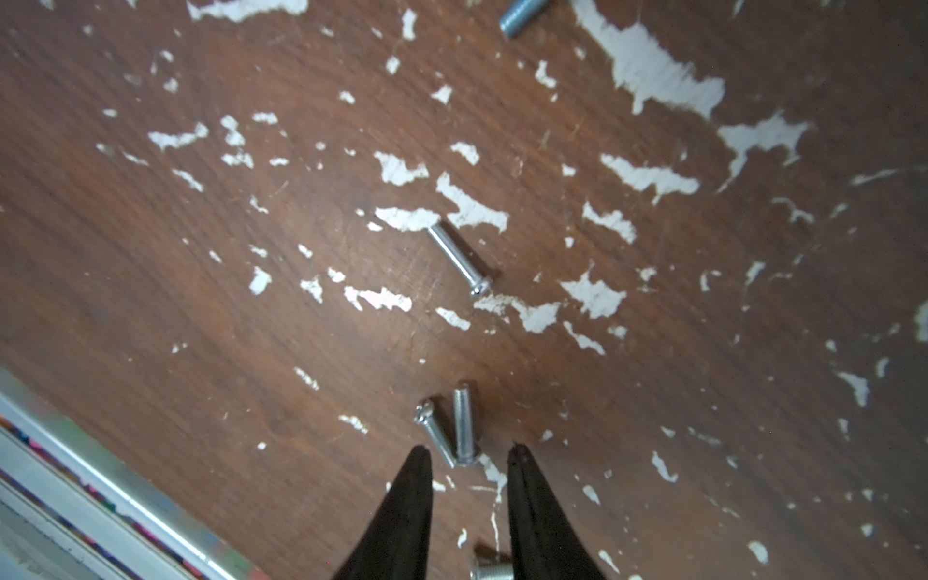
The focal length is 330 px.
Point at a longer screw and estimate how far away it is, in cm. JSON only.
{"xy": [462, 393], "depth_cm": 10.1}
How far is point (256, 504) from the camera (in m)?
0.13
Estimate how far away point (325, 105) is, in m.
0.09
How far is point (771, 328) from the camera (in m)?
0.09
